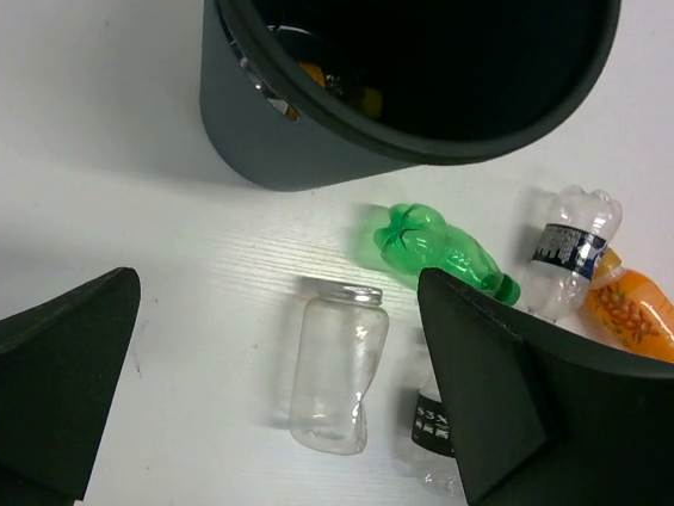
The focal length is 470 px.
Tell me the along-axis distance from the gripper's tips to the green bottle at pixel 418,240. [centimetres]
15.2
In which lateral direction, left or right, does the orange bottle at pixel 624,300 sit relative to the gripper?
right
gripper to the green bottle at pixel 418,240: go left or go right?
right
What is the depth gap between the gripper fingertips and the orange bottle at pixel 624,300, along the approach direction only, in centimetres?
14.7
